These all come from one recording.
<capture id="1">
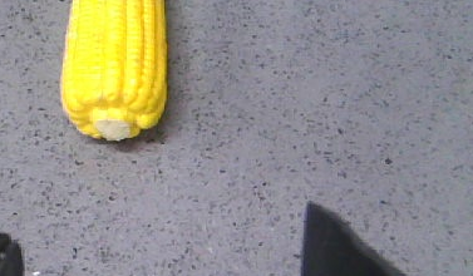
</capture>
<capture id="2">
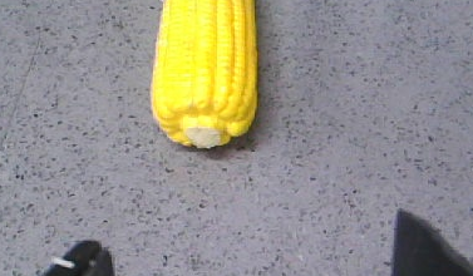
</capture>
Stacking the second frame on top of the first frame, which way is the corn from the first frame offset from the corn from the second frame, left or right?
Left
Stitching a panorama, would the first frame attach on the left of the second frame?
No
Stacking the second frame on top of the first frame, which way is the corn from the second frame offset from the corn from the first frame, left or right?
Right
